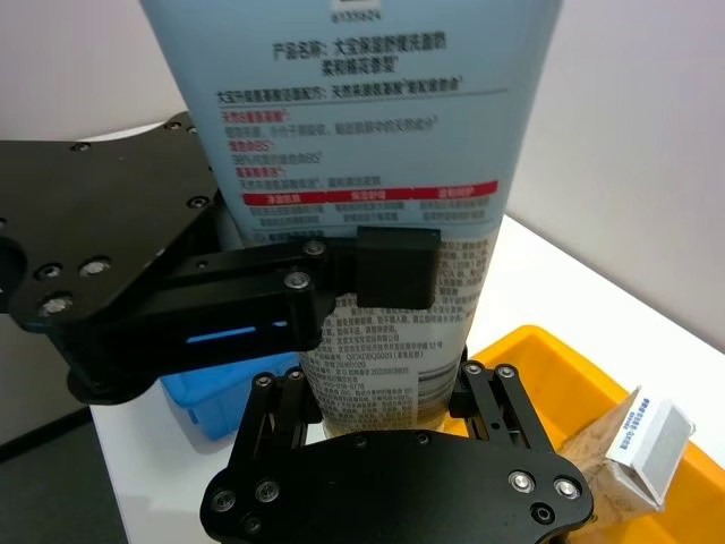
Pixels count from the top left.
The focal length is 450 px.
Camera-wise, the spot at [492, 179] or the spot at [22, 52], which is closer?
the spot at [492, 179]
Could you check if the spot at [282, 523] is closer to the camera than 70mm? True or false?
false
Which is nearest the camera out of the spot at [380, 37] and the spot at [182, 181]?
the spot at [380, 37]
is the spot at [213, 73] more distant from the lens than the spot at [553, 184]
True or false?
false
